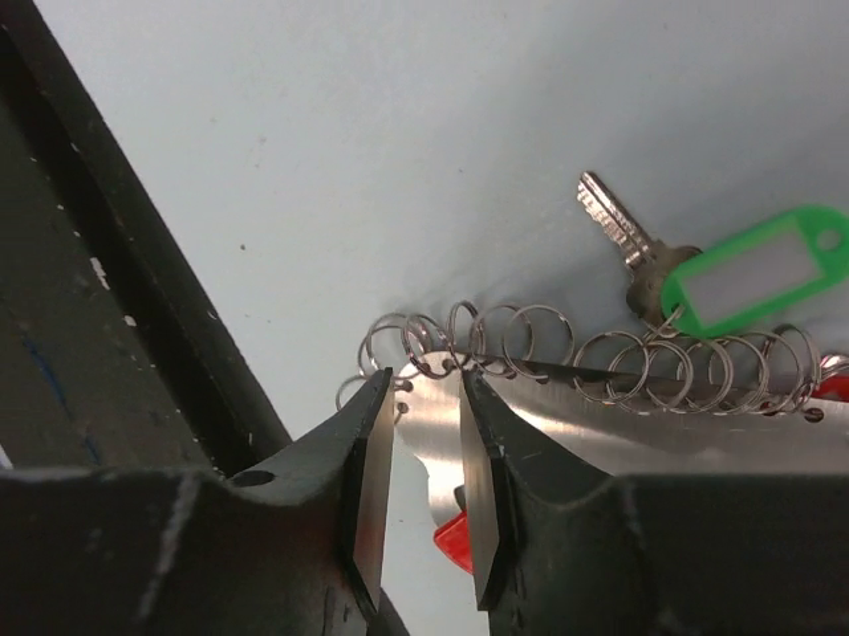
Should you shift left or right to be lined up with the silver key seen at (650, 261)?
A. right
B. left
A
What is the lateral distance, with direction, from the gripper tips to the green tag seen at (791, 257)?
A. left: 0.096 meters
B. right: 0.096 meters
B
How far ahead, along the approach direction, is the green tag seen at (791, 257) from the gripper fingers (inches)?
0.7 inches
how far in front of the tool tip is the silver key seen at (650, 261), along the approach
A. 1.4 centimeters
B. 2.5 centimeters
B
